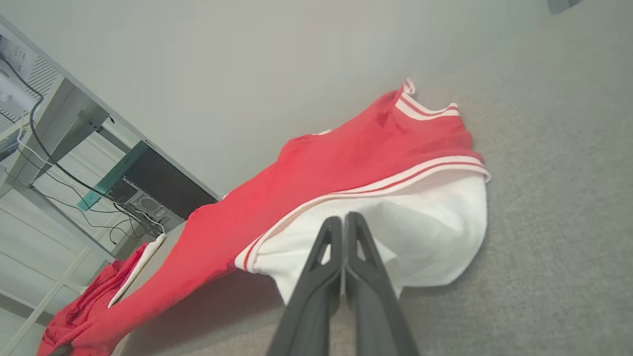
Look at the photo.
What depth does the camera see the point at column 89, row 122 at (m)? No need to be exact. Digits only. 1.45
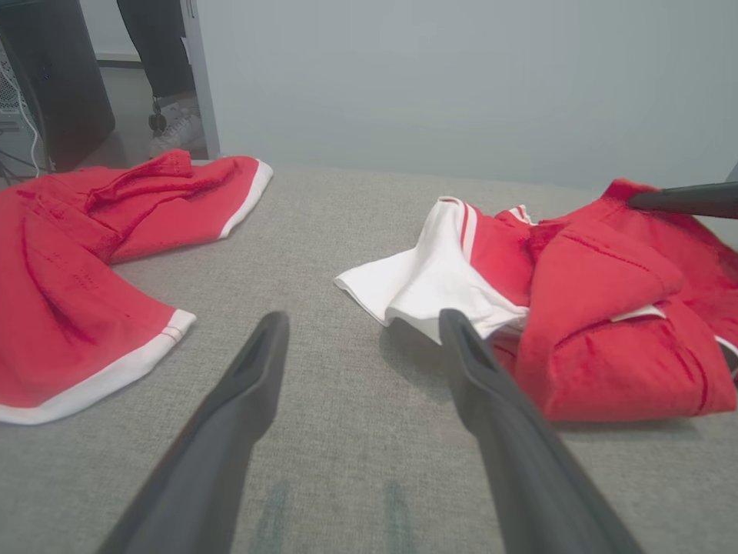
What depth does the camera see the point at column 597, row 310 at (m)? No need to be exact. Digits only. 0.16
